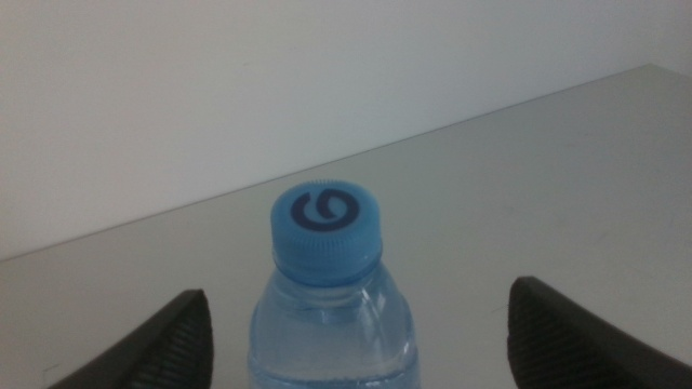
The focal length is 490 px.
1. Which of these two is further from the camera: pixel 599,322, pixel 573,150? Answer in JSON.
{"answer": "pixel 573,150"}
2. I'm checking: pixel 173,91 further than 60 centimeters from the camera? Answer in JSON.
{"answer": false}
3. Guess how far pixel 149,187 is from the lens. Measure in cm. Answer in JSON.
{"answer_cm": 39.7}
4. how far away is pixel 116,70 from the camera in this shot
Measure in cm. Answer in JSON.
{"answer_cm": 33.9}
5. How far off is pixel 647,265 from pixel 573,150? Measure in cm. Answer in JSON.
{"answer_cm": 17.5}
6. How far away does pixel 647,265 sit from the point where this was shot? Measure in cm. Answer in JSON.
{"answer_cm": 35.9}
